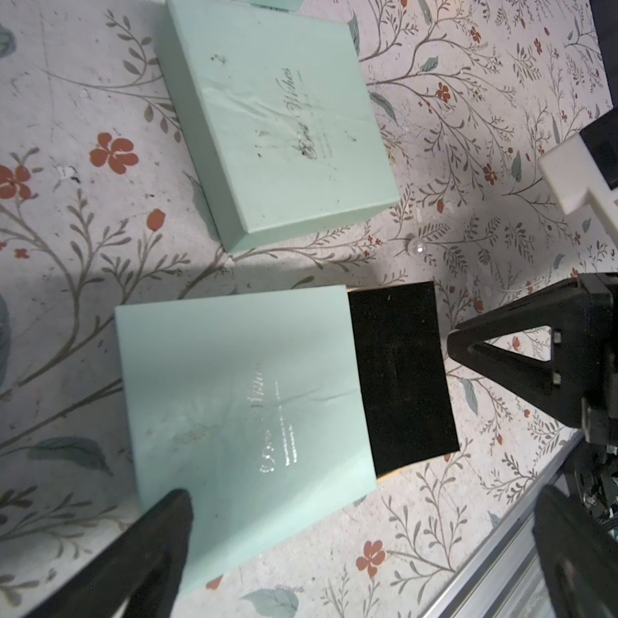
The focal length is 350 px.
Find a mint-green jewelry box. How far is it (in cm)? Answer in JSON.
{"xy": [259, 69], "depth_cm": 15.2}
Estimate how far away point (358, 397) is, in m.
0.156
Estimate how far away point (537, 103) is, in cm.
37.9
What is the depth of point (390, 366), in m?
0.172
